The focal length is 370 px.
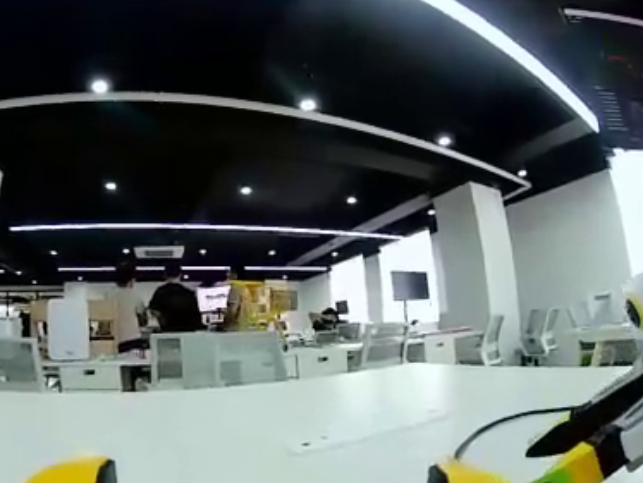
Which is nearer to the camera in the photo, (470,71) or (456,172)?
(470,71)

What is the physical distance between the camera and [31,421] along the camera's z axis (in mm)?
419

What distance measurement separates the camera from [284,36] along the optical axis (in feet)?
7.922

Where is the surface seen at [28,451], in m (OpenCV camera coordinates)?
(-0.374, 0.264, 0.292)

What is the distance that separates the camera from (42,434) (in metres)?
0.369

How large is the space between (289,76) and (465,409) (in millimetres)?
2910

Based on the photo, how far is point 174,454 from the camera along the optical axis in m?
0.365

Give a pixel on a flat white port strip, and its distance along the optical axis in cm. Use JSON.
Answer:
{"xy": [367, 428], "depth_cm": 46.7}

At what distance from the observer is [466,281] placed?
4.265 meters

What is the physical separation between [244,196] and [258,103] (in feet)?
7.288

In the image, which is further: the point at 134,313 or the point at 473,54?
the point at 134,313

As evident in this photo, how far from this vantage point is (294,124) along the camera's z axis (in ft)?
11.454

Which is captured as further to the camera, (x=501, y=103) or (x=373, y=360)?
(x=501, y=103)

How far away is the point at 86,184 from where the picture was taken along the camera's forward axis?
3835 millimetres

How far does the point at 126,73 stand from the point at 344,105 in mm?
1983

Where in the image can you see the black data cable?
[520,415]

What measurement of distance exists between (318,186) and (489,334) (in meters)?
2.812

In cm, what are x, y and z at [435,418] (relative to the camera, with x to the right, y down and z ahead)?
(18.5, 26.1, 48.9)

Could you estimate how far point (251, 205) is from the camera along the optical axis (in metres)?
5.163
